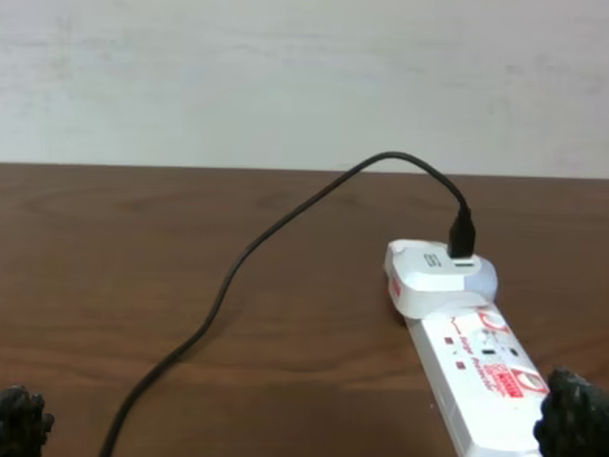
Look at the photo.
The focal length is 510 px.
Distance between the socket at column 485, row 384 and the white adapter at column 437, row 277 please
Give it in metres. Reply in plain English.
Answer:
Straight-line distance, the socket at column 485, row 384 to the white adapter at column 437, row 277: 0.075 metres.
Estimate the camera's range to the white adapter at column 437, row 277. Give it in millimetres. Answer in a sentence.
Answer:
The camera is separated from the white adapter at column 437, row 277 by 344 millimetres.
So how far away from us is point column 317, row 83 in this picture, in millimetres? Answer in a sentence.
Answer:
The camera is separated from point column 317, row 83 by 582 millimetres.
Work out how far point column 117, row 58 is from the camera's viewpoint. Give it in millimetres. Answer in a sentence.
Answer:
The range from the camera to point column 117, row 58 is 551 millimetres.
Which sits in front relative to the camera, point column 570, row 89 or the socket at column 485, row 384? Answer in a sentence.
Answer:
Looking at point column 570, row 89 and the socket at column 485, row 384, the camera sits closer to the socket at column 485, row 384.
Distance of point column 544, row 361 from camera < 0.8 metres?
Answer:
Yep.
